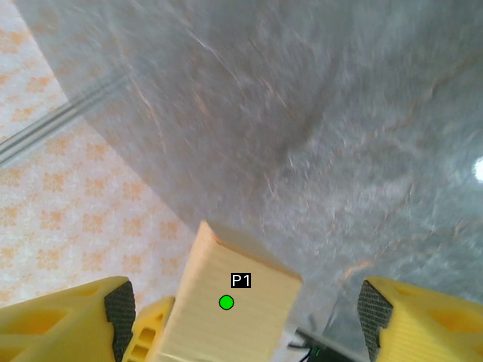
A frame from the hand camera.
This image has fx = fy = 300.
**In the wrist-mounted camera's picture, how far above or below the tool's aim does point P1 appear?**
down by 0.8 inches

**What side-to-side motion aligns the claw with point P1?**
left by 0.3 inches

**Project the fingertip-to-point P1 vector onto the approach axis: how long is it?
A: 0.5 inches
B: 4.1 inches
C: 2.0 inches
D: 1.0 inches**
A

